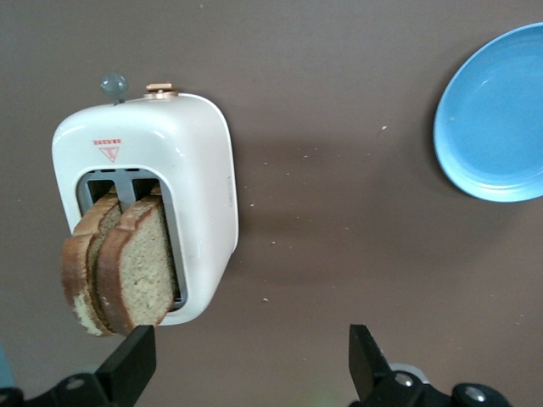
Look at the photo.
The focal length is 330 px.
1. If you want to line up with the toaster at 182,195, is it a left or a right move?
Left.
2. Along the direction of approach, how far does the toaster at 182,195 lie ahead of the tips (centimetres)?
12.8 cm.
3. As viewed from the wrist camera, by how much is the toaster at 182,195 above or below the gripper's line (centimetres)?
6.1 cm up.
